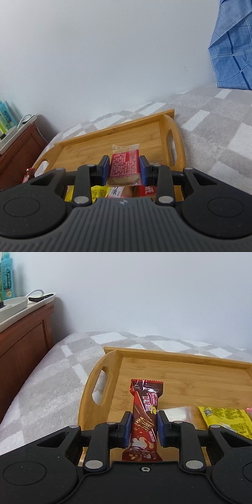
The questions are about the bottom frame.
lens-to-dark red chocolate wafer bar at x=145, y=412 distance: 0.15 metres
range to the yellow packet at x=229, y=419: 0.21 metres
Distance (the yellow packet at x=229, y=419, the surface at x=168, y=275): 0.44 metres
